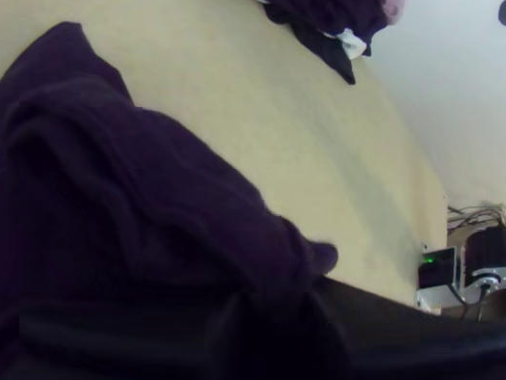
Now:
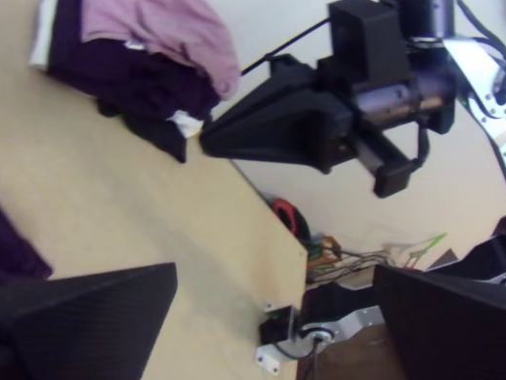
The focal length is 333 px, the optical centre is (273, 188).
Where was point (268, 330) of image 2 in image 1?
[425, 273]
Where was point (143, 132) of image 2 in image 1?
[312, 46]
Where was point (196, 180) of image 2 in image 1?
[363, 104]
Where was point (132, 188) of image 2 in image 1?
[311, 102]
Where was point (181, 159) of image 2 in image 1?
[350, 80]
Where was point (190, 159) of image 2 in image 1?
[357, 81]
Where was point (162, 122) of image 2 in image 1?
[330, 39]
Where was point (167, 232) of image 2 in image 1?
[346, 155]
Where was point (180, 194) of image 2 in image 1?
[353, 115]
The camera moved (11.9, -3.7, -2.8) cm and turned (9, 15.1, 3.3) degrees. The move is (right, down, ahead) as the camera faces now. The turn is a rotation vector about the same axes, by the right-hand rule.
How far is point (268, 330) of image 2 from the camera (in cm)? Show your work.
Same point in image 1: (425, 273)
Lens distortion: too large to triangulate
Estimated depth ≈ 46.3 cm
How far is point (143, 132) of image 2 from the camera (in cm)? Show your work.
Same point in image 1: (312, 46)
Lens distortion: too large to triangulate
Estimated depth ≈ 43.6 cm
